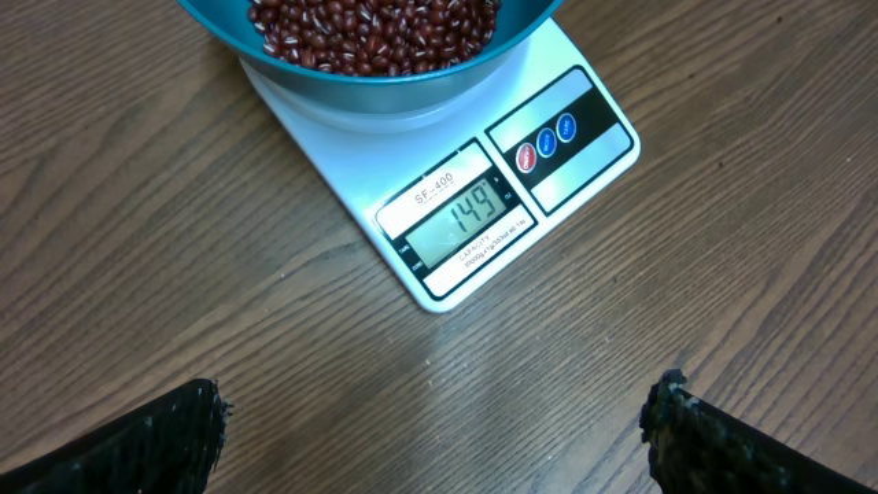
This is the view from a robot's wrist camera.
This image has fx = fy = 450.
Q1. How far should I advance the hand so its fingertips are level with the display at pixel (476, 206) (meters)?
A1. 0.143 meters

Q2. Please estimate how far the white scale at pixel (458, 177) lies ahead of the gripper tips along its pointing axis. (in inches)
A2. 5.9 inches

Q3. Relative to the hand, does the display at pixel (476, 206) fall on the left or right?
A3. right

